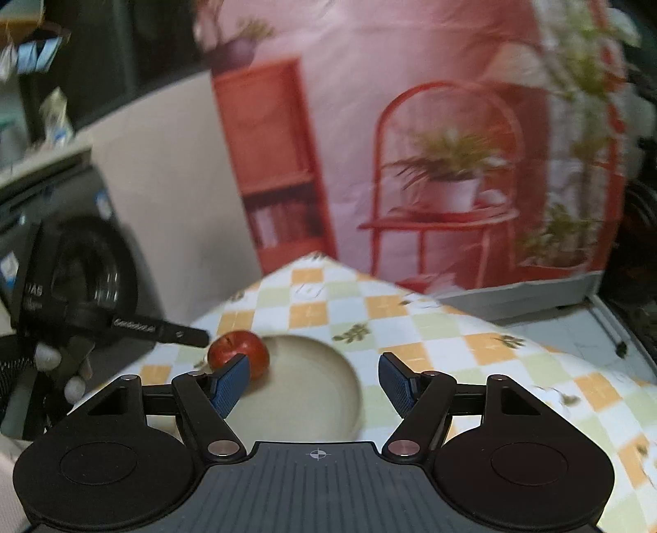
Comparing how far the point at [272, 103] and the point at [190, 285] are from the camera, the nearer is the point at [272, 103].
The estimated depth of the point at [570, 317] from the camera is 35 inches.
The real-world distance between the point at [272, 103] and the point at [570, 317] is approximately 49 inches.
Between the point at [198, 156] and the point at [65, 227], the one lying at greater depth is the point at [198, 156].
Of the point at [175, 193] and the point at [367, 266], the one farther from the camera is the point at [175, 193].
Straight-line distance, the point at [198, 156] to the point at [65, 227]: 20 inches.
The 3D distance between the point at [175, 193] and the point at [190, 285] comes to 16 inches.
